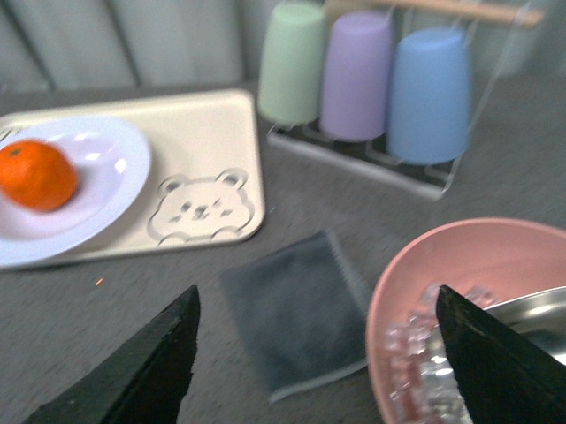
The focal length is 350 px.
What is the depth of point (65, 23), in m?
0.488
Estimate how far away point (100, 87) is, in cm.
58.3
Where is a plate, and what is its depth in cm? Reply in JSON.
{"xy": [109, 150], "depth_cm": 46.6}
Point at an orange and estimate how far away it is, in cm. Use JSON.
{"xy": [38, 176], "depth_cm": 36.8}
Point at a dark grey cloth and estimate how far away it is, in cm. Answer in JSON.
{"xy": [299, 300], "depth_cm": 32.3}
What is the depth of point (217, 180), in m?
0.433
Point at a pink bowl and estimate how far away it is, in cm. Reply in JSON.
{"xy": [509, 256], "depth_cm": 27.3}
